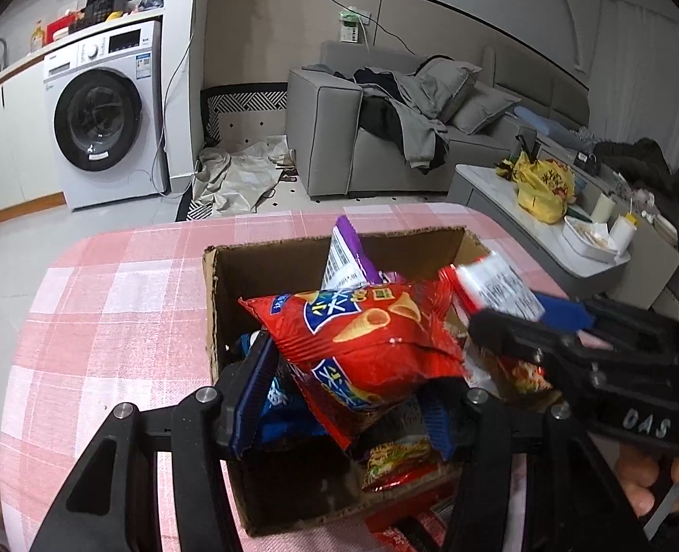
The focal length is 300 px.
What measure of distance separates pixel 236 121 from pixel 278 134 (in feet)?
1.251

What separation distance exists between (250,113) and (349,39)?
3.539 feet

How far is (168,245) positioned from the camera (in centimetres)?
38.7

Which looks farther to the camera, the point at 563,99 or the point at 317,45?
the point at 563,99

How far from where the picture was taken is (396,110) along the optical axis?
1.251 meters

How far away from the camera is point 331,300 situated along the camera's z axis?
0.114m

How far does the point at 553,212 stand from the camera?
88.4 cm

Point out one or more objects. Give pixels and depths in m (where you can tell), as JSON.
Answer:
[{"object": "blue packet", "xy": [279, 402], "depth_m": 0.152}, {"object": "purple packet", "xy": [348, 253]}, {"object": "open brown cardboard box", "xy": [274, 261], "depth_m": 0.220}, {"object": "pink-and-white checked tablecloth", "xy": [111, 297], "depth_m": 0.302}]

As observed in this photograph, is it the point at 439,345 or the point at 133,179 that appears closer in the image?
the point at 439,345

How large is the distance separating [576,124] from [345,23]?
3.719 meters

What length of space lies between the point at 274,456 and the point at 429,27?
314.6 cm

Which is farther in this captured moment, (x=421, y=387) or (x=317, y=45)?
(x=317, y=45)

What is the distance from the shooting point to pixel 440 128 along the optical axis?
1572mm

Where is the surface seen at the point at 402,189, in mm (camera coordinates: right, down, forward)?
(362, -497, 1623)

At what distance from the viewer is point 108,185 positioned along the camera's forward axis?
1.394 metres

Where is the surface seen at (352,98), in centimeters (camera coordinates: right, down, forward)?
(6.1, -83.7, 122.0)

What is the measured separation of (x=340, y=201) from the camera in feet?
5.294

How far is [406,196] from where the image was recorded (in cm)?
171.1
